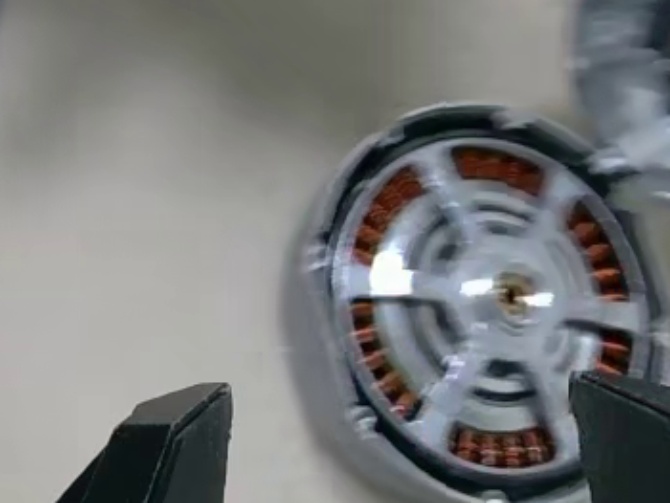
Figure out whether the surface at (395,4) or the spoked rotor at (500,301) is nearer the camera.
Answer: spoked rotor at (500,301)
i need the depth for the surface at (251,255)
Use centimeters.
Answer: 18.0
Looking at this photo, what's the depth of the surface at (4,396) in centimeters?
Answer: 15.3
Determine the distance from the surface at (395,4) to the spoked rotor at (500,301). Use centimeters.
Answer: 9.5
Which one is more in the foreground, the surface at (626,484) or the surface at (393,180)?
Answer: surface at (626,484)
